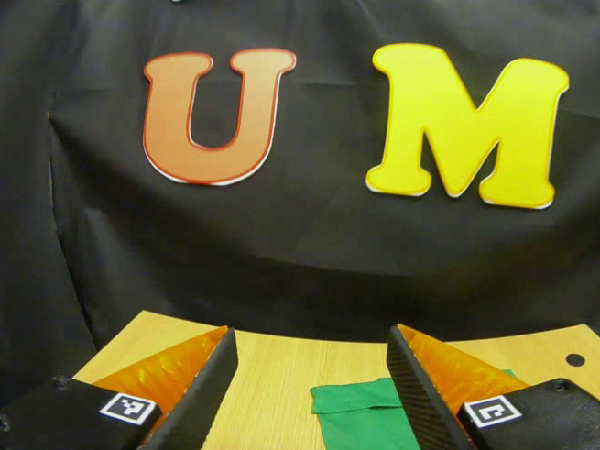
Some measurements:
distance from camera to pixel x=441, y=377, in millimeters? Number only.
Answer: 90
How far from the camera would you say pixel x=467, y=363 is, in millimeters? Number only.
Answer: 97
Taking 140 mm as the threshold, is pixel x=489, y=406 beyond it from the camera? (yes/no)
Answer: No.
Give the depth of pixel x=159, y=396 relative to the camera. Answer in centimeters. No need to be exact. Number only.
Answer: 8
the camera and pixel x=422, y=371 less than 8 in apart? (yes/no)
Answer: Yes.
